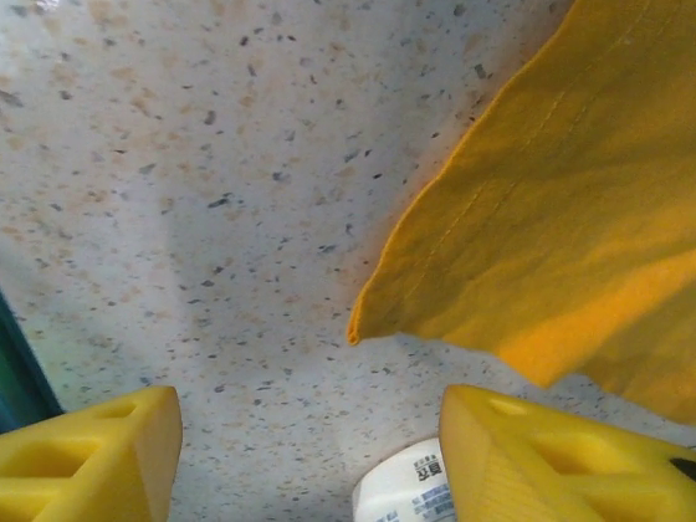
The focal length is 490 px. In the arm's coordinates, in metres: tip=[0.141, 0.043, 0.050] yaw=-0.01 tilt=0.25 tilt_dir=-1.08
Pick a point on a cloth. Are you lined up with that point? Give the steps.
Cloth: pixel (544, 255)
Spot straight below the gripper: (287, 257)
Offset right in the image: about 0.072 m
Offset up in the image: about -0.005 m
Image right, in the arm's axes = (cos(yaw), sin(yaw)) = (cos(-0.01), sin(-0.01)) = (1.000, -0.010)
Image up, in the arm's axes = (-sin(yaw), cos(yaw)) = (0.010, 1.000)
Move = offset right * image right + offset up * image up = 0.072 * (1.000, -0.010) + (-0.005) * (0.010, 1.000) = (0.072, -0.006) m
Goal = tip + move = (0.141, 0.043) + (0.072, -0.006) = (0.213, 0.037) m
Length of the move = sqrt(0.072^2 + (-0.006)^2) = 0.072 m
Lined up (within 0.02 m)? 0.072 >= 0.02, so no
